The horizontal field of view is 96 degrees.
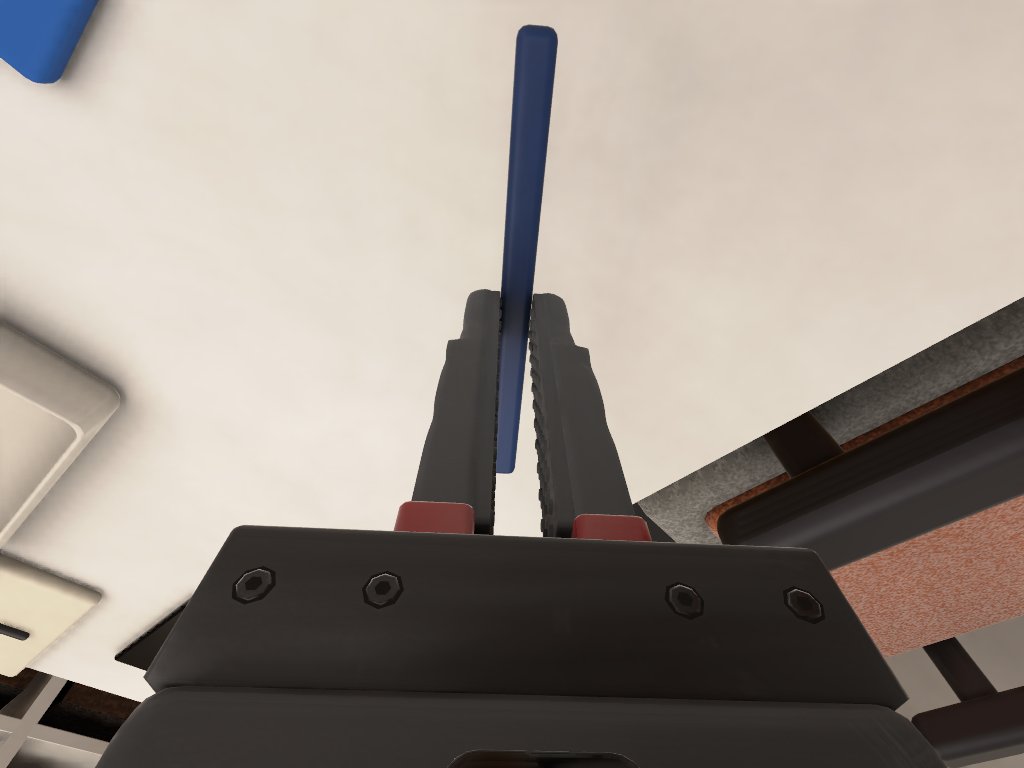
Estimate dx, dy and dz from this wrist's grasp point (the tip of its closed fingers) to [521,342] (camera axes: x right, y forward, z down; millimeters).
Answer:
(2, 2, 10)

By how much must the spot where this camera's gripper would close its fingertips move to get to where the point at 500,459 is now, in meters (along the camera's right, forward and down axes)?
(-0.006, 0.035, 0.058)

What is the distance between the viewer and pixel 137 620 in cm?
42.6

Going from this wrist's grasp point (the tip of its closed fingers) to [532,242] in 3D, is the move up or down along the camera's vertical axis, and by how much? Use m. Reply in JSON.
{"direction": "up", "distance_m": 0.020}

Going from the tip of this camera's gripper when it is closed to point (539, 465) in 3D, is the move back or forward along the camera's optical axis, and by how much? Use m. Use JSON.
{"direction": "back", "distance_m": 0.057}

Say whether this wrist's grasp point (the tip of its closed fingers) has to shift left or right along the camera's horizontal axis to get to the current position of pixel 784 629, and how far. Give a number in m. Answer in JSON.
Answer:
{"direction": "right", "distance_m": 0.031}

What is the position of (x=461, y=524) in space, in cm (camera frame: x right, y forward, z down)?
(-0.8, 7.4, 2.2)

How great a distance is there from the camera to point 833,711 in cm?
4.8

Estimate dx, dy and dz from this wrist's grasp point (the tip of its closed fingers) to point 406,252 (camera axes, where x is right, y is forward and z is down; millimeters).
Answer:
(-54, 66, -40)

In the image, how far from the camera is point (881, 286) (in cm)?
24.6

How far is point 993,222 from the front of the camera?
22.7 cm

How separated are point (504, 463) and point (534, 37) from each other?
149 mm

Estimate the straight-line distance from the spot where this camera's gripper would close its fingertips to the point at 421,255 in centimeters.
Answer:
9.0

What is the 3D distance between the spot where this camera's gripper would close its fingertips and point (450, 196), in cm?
8.6

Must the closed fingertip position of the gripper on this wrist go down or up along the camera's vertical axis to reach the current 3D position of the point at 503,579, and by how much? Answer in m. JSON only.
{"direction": "down", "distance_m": 0.050}

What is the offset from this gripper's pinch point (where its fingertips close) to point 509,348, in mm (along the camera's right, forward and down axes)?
(-2, 4, 12)

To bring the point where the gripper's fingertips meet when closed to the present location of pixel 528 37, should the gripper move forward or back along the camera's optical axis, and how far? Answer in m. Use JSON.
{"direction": "back", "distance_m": 0.048}

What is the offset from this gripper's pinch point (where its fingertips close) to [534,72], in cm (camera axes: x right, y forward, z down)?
(0.5, -4.3, -5.7)
